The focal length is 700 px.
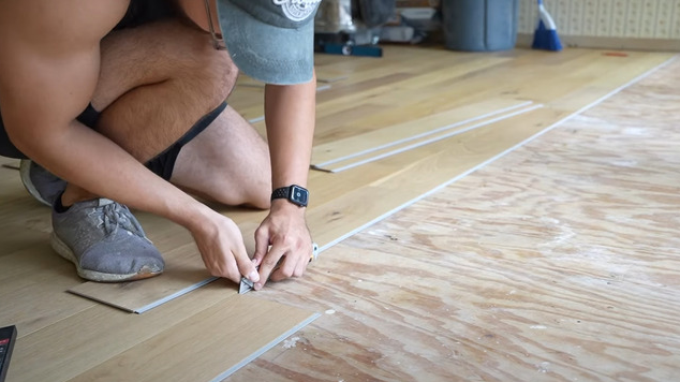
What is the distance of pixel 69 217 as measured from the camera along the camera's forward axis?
1339mm

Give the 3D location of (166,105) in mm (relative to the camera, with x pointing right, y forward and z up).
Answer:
(-335, 1361, 165)

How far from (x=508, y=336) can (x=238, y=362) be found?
40 cm

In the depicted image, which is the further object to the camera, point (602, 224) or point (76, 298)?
point (602, 224)

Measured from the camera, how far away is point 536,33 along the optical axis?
485 cm

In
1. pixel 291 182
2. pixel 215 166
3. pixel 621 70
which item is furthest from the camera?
pixel 621 70

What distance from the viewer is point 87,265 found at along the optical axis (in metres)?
1.25

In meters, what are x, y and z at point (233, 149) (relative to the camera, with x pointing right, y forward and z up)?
(-0.24, 1.60, 0.09)

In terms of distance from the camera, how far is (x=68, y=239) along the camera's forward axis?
4.34 ft

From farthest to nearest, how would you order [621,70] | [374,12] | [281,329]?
[374,12] → [621,70] → [281,329]

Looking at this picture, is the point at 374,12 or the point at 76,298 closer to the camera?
the point at 76,298

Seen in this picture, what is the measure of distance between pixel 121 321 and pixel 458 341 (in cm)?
52

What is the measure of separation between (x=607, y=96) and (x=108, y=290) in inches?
96.0

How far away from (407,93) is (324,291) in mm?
2082

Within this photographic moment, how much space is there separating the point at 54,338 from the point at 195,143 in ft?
2.13

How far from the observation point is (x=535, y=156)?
2042 mm

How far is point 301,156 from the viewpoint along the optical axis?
4.39 feet

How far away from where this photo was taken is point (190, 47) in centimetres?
130

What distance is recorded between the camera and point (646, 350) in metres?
0.99

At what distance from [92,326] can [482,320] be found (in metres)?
0.60

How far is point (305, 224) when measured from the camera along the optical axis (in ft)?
4.28

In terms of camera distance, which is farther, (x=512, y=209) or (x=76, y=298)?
(x=512, y=209)

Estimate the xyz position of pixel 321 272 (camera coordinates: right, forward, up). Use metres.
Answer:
(-0.03, 1.28, -0.15)
